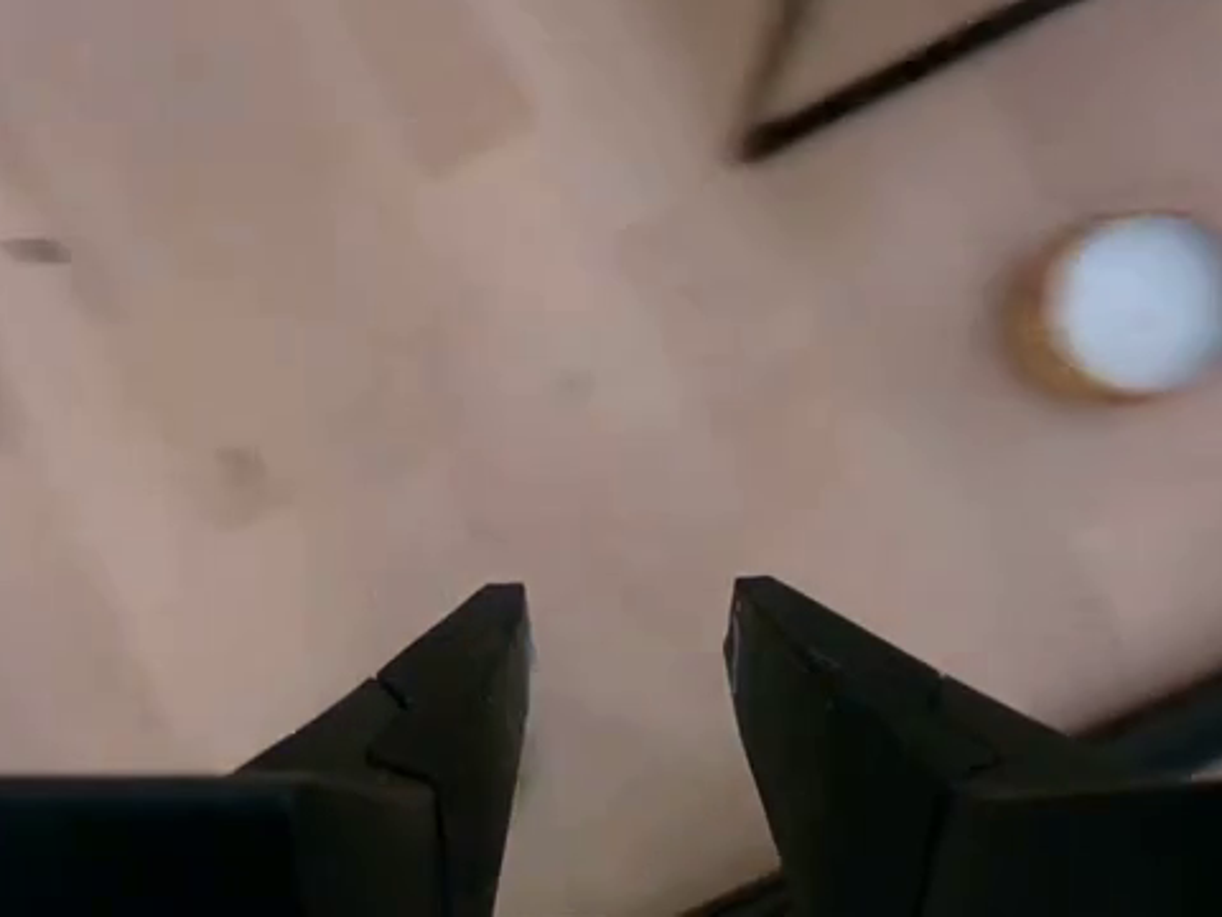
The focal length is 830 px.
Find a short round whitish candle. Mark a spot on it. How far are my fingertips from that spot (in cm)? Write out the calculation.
Where the fingertips would meet: pixel (626, 607), depth ~ 10.9 cm
Short round whitish candle: pixel (1141, 317), depth ~ 25.1 cm
Forward = object depth - fingertip depth = 25.1 - 10.9 = 14.2 cm
Right of the fingertips ~ 17.3 cm
Down from the fingertips ~ -6.5 cm
Total distance = sqrt(forward**2 + right**2 + down**2) = sqrt(14.2**2 + 17.3**2 + (-6.5)**2) = 23.3 cm
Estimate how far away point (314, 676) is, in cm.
31.9
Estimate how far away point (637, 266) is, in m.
0.304
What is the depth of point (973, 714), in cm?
6.7
